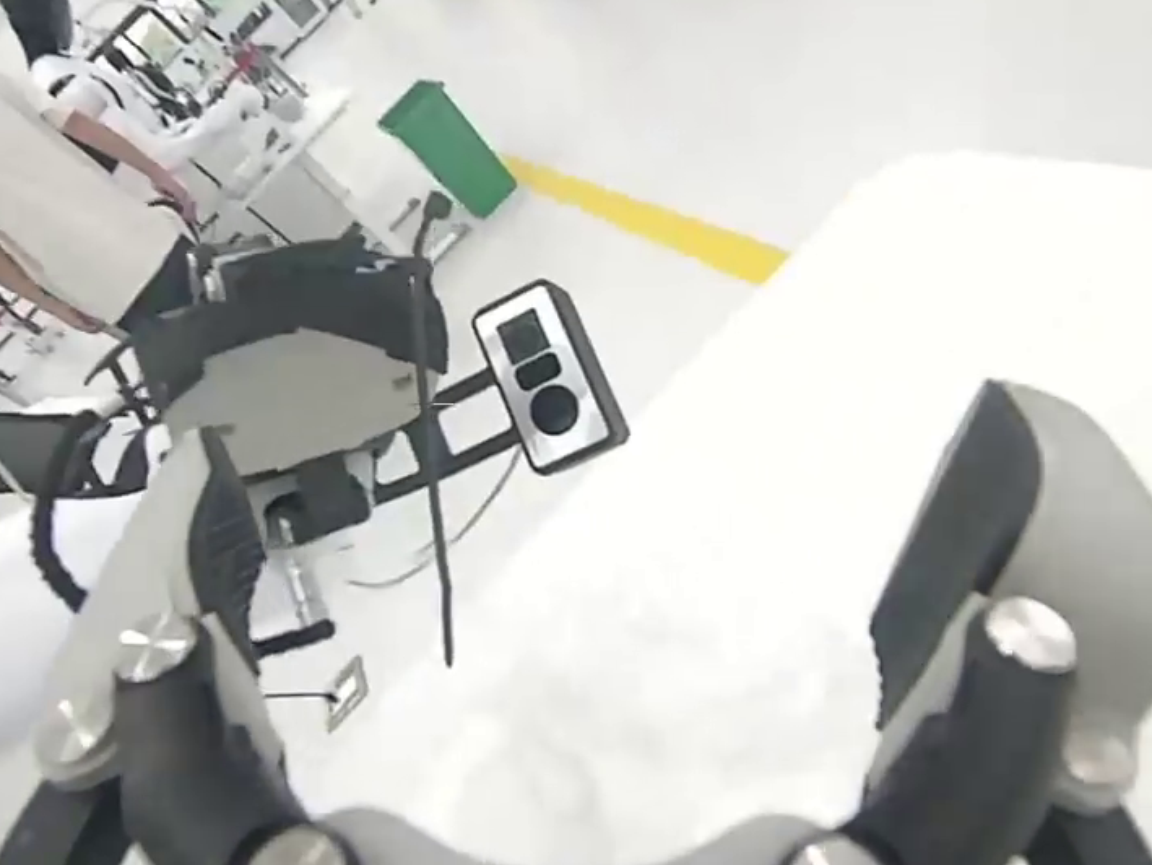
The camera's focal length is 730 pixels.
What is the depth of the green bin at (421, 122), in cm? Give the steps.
True span ≈ 48.6 cm
Edges: (403, 97), (504, 198)
Span in the image = √((504 − 403)² + (198 − 97)²) = 143 px
Depth = focal length × true span / span in the image = 730 × 48.6 / 143 = 248.1 cm
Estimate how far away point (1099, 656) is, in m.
0.07
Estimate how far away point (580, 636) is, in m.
0.40
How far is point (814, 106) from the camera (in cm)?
185.2
